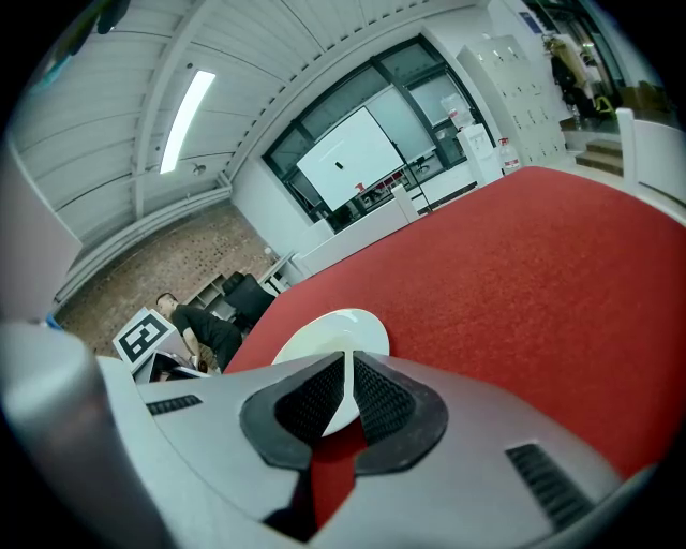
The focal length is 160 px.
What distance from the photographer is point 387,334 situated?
0.508 ft

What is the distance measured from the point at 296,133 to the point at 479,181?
9.963 feet

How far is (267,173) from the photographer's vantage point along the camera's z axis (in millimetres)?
2483

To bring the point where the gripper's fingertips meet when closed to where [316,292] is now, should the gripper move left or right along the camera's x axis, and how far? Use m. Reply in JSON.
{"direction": "left", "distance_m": 0.061}

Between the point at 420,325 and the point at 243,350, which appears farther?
the point at 243,350

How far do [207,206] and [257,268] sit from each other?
1.632 meters

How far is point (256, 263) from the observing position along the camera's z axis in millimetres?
2959

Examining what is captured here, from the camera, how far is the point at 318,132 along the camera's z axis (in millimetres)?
2198

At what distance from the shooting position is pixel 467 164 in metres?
1.773

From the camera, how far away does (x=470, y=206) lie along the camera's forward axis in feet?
0.738

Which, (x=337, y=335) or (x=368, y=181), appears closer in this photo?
(x=337, y=335)

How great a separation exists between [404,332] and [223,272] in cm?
304.6

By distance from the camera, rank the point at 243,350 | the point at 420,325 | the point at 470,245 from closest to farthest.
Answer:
the point at 420,325 → the point at 470,245 → the point at 243,350

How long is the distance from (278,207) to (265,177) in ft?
1.988

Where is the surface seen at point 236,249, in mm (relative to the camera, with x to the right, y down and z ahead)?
(-2080, -561, 2693)

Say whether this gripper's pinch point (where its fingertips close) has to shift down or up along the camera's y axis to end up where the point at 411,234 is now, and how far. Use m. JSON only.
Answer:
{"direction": "up", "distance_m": 0.137}

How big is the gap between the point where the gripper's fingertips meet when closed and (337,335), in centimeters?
8.6

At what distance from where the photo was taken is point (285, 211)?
2813mm

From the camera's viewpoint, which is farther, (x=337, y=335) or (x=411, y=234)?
(x=411, y=234)

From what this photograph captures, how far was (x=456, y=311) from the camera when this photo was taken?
122 mm

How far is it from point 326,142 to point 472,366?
8.047 feet

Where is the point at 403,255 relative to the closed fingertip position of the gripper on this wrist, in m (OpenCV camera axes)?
(0.098, -0.090, 0.142)

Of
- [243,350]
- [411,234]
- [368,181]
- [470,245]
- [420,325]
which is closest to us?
[420,325]

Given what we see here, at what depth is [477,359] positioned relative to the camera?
0.084 metres

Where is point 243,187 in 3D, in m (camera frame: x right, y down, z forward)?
(-2.052, -1.838, 2.668)

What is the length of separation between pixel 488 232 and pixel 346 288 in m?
0.229

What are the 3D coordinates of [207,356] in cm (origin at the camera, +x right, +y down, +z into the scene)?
(-177.4, 98.9, 157.3)
